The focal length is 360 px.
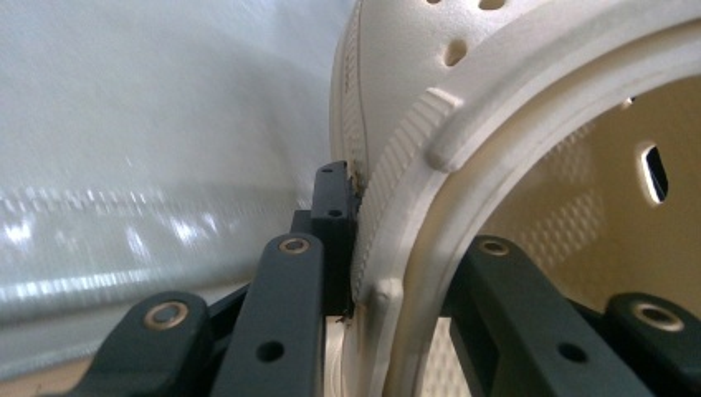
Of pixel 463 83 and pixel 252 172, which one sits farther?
pixel 252 172

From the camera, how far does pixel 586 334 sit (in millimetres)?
53

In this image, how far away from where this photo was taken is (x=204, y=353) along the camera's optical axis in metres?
0.06

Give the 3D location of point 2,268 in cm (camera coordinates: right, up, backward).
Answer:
(-20.3, -4.1, -20.8)

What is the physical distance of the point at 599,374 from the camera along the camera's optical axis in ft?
0.15

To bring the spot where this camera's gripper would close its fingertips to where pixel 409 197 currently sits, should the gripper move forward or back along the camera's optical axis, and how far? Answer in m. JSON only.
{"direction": "back", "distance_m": 0.044}

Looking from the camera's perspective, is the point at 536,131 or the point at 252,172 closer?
the point at 536,131

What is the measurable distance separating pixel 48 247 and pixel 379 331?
0.824 ft

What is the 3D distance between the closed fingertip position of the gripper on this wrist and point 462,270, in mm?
41

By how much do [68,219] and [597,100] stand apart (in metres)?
0.30

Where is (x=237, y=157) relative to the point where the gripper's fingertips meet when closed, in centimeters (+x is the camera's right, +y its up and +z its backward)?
(-12.7, 4.4, -25.8)

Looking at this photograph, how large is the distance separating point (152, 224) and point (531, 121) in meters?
0.29

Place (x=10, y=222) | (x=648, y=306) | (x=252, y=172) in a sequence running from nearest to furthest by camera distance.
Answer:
(x=648, y=306) → (x=10, y=222) → (x=252, y=172)

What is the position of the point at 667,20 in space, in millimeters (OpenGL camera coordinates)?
(51, 29, -58)

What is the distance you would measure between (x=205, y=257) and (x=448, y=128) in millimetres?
291

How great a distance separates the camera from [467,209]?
0.224 ft

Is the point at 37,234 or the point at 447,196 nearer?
the point at 447,196

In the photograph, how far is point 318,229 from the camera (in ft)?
0.28

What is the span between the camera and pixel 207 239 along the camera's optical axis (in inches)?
12.42

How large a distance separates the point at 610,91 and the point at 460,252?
39 mm

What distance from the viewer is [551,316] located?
0.185ft

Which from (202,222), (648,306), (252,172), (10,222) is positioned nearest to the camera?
(648,306)

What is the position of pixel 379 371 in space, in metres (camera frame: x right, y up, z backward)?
(0.006, -0.038, -0.078)

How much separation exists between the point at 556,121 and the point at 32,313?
0.28 metres

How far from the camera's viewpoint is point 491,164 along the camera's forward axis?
0.07 metres

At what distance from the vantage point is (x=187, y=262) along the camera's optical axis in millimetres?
293

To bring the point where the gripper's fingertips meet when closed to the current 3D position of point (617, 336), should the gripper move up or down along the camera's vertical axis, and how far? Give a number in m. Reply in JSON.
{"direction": "down", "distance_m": 0.021}
